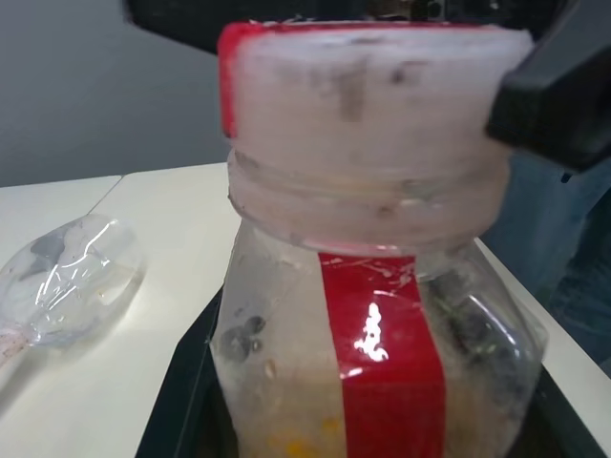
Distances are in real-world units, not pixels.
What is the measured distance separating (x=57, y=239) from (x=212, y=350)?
1.086 ft

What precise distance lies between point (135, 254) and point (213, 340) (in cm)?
30.7

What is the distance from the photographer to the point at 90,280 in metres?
0.31

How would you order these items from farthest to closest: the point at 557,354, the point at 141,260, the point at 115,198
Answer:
the point at 115,198 > the point at 141,260 > the point at 557,354

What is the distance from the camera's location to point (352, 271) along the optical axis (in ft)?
0.19

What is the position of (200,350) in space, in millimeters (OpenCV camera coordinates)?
(-18, 21, 64)

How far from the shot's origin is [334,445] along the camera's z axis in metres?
0.06

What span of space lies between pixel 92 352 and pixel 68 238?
136mm

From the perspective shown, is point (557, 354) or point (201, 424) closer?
point (201, 424)

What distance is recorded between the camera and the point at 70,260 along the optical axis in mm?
320

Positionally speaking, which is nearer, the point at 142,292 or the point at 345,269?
the point at 345,269

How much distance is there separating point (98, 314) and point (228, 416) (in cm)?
25.5

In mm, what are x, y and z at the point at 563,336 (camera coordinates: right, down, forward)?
(158, 65, 227)

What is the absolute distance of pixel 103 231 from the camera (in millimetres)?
371

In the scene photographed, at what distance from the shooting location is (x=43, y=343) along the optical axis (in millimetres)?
252

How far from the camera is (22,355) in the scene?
246 mm

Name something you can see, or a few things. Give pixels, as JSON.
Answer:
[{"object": "clear wine glass", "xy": [67, 278]}]

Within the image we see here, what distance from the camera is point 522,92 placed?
0.05 meters
